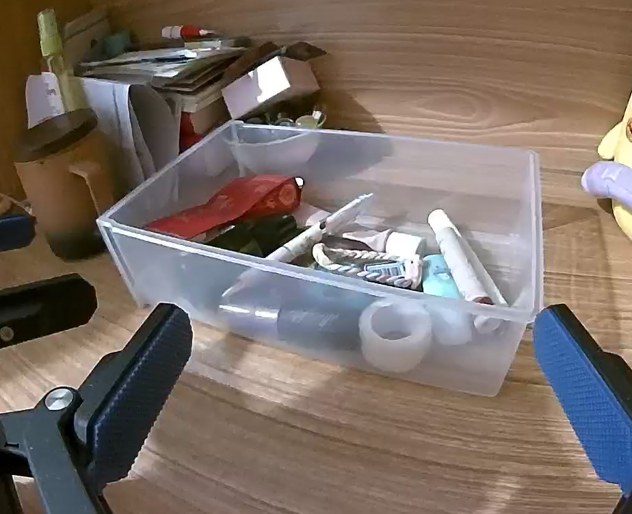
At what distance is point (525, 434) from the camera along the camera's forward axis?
18.7 centimetres

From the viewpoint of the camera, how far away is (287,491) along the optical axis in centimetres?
18.6

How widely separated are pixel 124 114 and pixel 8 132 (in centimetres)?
23.3

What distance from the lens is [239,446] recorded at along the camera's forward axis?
0.684 feet

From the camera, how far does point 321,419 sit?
0.714 ft

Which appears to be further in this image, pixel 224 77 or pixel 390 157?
pixel 224 77

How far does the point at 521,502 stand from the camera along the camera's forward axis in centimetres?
15.9

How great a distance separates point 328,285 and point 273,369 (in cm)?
8.3

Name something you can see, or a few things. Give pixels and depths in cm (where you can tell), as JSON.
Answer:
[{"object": "white tape roll", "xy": [395, 335], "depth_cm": 20.1}, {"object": "clear plastic bin", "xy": [532, 218]}, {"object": "brown lidded mug", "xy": [57, 184], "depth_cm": 30.1}, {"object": "white pen", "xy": [323, 233], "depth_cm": 30.2}, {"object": "red packet", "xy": [231, 204], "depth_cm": 31.1}]

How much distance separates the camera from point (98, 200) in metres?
0.30

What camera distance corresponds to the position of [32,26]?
15.63 inches

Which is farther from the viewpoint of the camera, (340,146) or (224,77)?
(224,77)

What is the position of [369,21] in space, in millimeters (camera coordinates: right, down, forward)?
(48, -225, 360)

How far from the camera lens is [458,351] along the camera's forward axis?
191mm

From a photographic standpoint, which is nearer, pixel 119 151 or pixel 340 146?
pixel 340 146

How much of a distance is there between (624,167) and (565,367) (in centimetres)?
22.6

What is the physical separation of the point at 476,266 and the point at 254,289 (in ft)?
0.46

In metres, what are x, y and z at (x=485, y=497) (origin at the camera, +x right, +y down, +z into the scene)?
(0.075, 0.117, 0.166)
